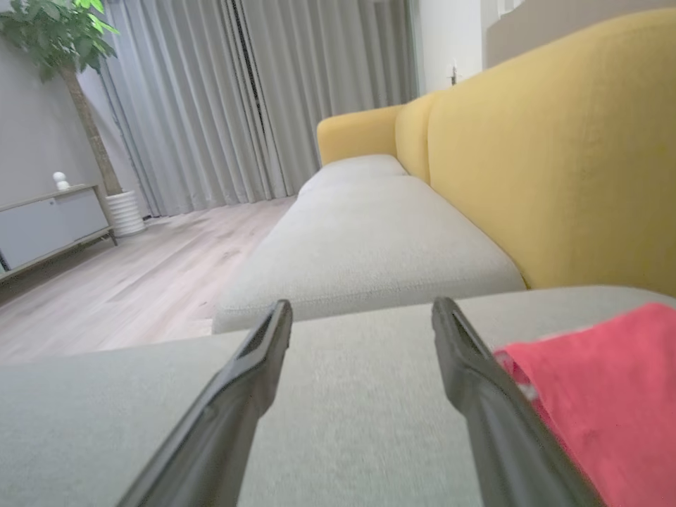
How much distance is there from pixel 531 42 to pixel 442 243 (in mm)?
926

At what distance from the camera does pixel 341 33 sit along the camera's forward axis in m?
3.219

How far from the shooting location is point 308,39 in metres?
3.249

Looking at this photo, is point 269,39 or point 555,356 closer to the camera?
point 555,356

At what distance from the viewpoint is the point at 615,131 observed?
0.430 metres

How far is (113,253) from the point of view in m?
2.612

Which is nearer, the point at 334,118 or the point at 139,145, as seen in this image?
the point at 334,118

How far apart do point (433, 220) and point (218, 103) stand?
10.677ft

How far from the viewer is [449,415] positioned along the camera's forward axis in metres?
0.239

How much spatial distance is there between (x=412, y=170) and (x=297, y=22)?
2275 mm

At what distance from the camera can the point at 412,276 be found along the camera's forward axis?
57.1 cm

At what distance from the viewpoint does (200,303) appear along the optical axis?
147.1cm

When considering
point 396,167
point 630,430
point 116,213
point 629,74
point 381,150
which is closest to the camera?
point 630,430

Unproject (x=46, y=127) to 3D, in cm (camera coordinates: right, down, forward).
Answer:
(-218.1, -94.4, 272.0)

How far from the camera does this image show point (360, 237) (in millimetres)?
724

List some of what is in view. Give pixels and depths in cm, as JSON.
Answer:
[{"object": "yellow backrest", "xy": [596, 141], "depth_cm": 44.2}, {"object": "flat red garment", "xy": [653, 402], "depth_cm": 14.9}]

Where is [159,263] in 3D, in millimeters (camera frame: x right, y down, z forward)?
(-1070, 61, 2145)

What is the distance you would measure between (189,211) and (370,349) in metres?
3.833
